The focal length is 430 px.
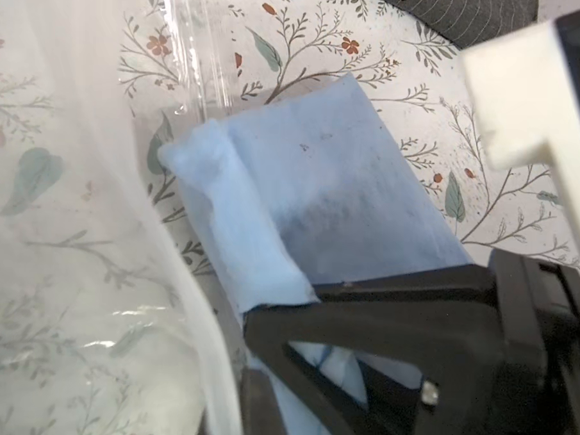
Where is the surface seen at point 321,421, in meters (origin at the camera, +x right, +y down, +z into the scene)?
(0.008, 0.057, 0.143)

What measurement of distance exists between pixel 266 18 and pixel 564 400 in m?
0.234

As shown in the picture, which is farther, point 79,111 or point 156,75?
point 156,75

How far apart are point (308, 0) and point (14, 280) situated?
0.239 metres

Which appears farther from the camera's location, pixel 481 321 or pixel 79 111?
pixel 79 111

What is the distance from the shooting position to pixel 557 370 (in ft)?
0.385

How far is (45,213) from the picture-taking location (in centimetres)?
17.4

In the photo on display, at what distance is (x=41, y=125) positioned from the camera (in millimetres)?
180

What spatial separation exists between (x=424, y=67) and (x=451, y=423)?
26.7cm

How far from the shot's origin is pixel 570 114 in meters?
0.096

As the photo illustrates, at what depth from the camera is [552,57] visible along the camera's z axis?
9.6 cm

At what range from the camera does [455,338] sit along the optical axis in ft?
0.376

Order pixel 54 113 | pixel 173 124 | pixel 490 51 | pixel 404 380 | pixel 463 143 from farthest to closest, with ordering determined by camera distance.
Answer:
pixel 463 143
pixel 173 124
pixel 54 113
pixel 404 380
pixel 490 51

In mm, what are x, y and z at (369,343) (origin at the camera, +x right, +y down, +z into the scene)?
(21, 32, 129)

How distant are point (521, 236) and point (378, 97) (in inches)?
5.30

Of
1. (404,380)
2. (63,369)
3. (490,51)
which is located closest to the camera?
(490,51)

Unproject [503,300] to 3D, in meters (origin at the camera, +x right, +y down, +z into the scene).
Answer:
(0.056, 0.020, 0.126)

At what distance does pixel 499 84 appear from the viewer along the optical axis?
0.102 m

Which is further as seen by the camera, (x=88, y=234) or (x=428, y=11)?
(x=428, y=11)

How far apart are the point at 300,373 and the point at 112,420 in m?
0.078

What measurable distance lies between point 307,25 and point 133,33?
0.395 feet

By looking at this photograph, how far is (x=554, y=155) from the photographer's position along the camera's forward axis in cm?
10.0

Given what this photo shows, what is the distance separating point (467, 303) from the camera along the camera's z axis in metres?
0.128
